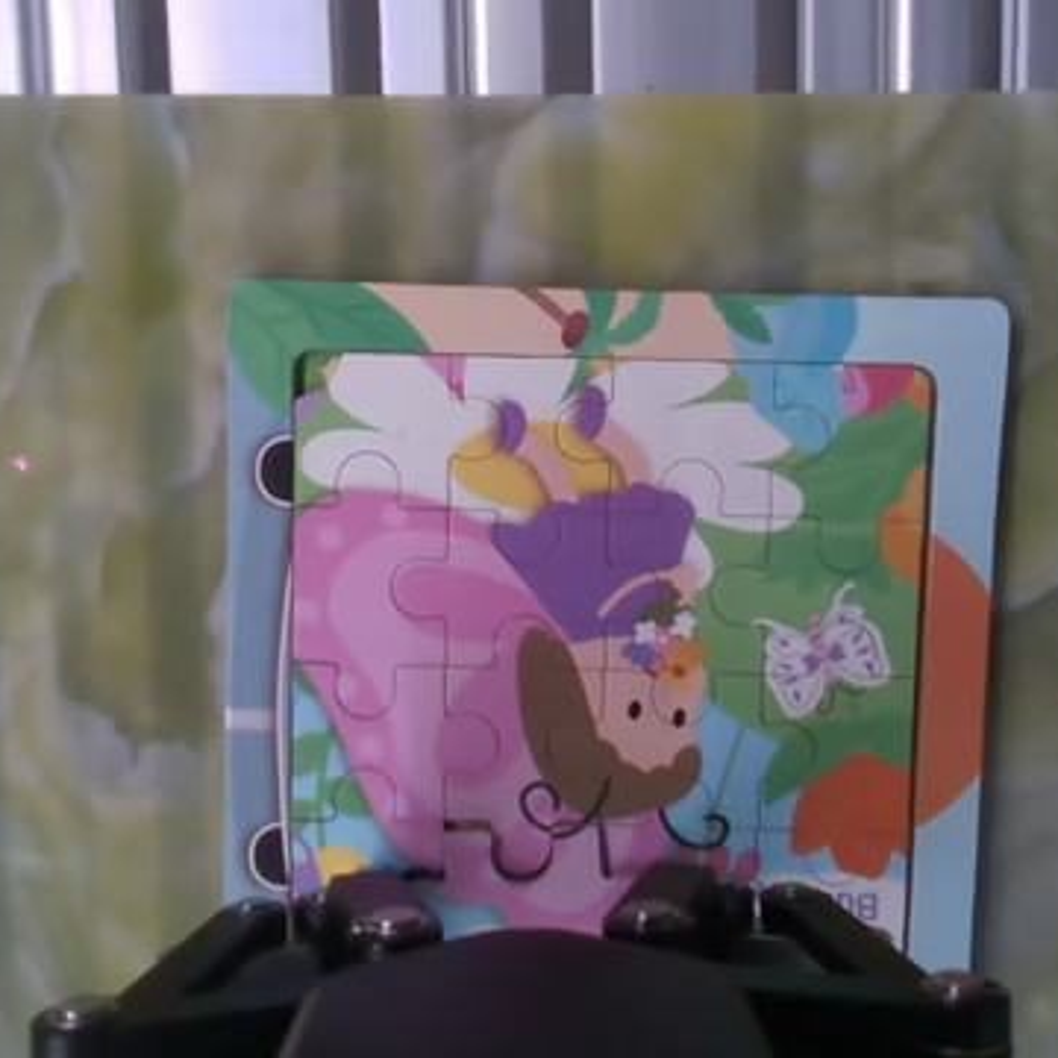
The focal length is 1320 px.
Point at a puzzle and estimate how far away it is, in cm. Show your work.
Position in the image: (618, 630)
Edges: (232, 601), (984, 625)
Apparent span = √((984 − 232)² + (625 − 601)²) = 752 px
Real span ≈ 14.8 cm
Distance from the camera = focal length × real span / apparent span = 1320 × 14.8 / 752 = 26.0 cm
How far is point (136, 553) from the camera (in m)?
0.263
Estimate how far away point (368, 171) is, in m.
0.257
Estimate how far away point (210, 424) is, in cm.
26.1
